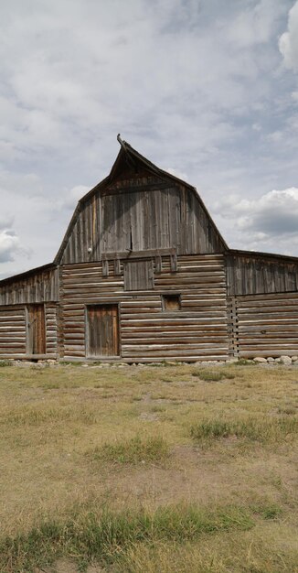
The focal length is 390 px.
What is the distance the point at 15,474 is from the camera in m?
5.45

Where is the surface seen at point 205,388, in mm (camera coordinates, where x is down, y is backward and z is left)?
(3009, -11562, -1660)

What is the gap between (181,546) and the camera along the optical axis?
142 inches

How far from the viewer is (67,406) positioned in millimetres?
9172

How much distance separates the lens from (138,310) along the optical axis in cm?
1848

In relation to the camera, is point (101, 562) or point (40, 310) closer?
point (101, 562)

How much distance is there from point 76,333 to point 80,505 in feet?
49.7

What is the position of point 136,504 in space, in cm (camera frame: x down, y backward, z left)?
(247, -443, 14)

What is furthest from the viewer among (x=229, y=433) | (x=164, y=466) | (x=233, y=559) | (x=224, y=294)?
(x=224, y=294)

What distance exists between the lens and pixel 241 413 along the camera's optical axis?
8312 mm

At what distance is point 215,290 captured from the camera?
17734 mm

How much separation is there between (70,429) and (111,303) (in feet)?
38.1

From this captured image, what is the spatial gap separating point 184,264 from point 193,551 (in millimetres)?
15005

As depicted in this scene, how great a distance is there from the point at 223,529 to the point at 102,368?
45.3 ft

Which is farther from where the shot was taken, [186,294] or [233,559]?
[186,294]

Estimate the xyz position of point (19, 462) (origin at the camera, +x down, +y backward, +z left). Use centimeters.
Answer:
(264, -587, 194)

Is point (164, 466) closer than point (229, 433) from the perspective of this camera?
Yes

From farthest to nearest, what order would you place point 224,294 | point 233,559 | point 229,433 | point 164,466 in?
point 224,294 → point 229,433 → point 164,466 → point 233,559

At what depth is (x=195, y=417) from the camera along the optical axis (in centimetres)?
797

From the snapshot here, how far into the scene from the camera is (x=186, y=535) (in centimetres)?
377

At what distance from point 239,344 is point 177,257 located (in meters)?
4.79

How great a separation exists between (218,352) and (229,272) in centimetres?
365

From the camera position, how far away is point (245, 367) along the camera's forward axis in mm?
15609
